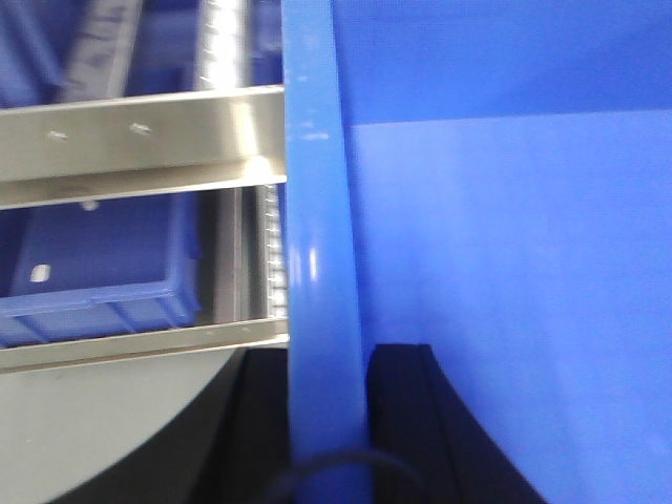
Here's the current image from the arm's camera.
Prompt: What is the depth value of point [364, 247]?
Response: approx. 314 mm

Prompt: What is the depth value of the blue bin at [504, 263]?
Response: approx. 287 mm

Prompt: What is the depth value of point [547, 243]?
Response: approx. 295 mm

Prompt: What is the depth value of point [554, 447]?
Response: approx. 256 mm

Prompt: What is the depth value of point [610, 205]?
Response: approx. 312 mm

